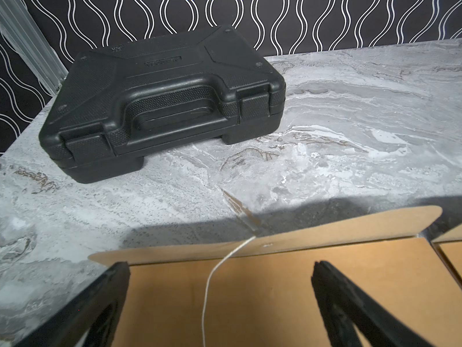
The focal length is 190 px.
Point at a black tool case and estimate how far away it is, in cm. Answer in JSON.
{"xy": [151, 95], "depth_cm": 19.4}
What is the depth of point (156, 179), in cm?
20.1
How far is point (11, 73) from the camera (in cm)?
28.9
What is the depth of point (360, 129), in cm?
22.8
